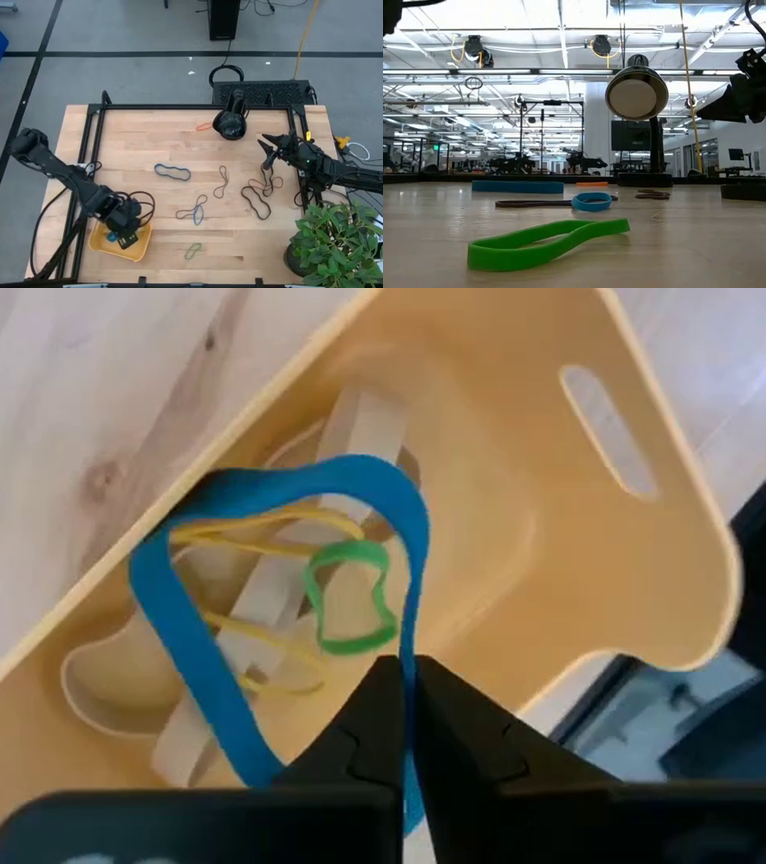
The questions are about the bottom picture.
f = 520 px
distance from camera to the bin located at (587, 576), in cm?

The depth is 19.3 cm.

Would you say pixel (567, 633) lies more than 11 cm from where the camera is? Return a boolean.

True

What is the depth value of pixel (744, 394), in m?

Looks like 0.231 m.

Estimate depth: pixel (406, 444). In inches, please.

7.3 in or so.

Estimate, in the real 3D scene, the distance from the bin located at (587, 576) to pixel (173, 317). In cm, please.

16.4 cm

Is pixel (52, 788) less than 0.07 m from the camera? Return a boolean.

False

